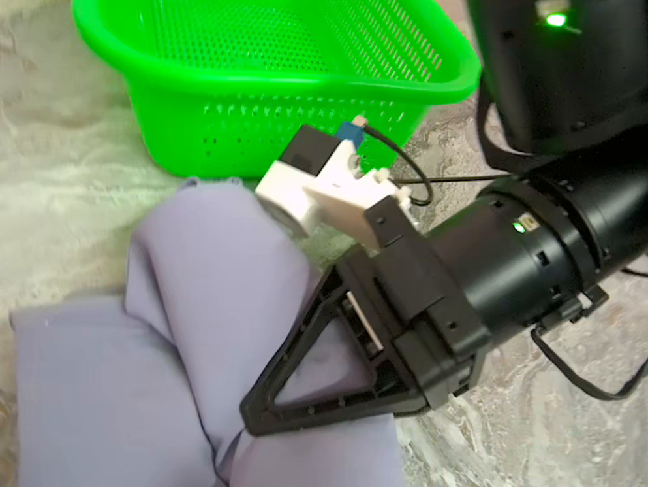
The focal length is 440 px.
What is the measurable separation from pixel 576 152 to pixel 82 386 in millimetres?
237

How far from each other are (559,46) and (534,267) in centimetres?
7.3

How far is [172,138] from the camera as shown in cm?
28.0

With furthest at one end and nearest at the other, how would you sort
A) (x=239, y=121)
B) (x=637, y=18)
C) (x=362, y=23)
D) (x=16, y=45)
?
(x=362, y=23)
(x=16, y=45)
(x=239, y=121)
(x=637, y=18)

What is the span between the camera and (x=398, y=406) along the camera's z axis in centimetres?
17.2

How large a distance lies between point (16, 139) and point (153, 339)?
0.616 feet

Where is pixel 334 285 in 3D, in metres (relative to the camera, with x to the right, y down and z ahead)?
(0.004, 0.019, 0.203)

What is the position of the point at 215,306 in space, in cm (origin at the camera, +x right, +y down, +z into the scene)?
(-5.3, 2.9, 20.9)

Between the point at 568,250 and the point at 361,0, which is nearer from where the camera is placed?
the point at 568,250

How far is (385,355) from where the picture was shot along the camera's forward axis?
17.6cm

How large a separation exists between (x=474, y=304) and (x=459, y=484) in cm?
10.7

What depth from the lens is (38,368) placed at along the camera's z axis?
200 mm

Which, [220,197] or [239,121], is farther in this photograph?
[239,121]

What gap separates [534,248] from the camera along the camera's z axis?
175 mm

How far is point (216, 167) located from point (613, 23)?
0.753ft

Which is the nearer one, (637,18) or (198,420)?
(637,18)

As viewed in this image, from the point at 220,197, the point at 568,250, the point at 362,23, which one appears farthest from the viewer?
the point at 362,23

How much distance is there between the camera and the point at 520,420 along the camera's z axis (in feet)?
0.842

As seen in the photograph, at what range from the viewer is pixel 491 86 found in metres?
0.169

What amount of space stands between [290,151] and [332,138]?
2.3cm

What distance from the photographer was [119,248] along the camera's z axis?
0.267m

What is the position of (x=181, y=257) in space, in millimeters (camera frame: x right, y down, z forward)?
(-70, 7, 214)

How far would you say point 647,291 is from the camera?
36.6 cm
